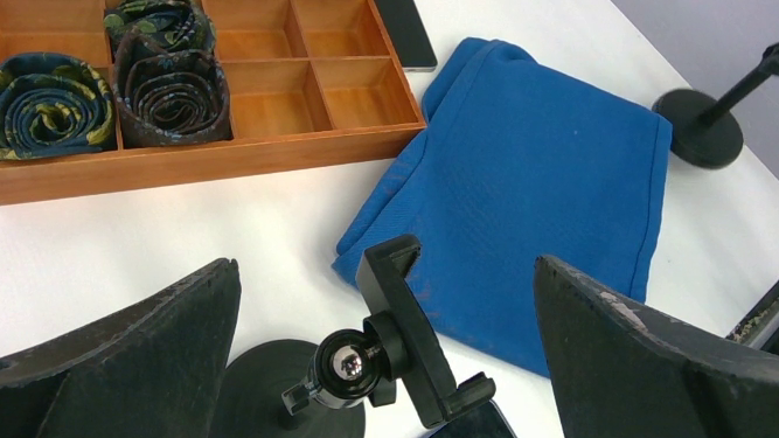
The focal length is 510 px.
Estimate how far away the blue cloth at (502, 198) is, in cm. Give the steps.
Physical size ~ 26.4 cm
Endpoints: (408, 146), (646, 277)
Size in the image = sqrt((646 - 408)**2 + (277 - 146)**2) = 272 px
Distance from the camera = focal length * physical size / size in the image = 510 * 26.4 / 272 = 49.5 cm
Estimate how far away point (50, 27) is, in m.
0.441
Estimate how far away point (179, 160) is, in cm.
39.0
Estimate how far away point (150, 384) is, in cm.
9.2
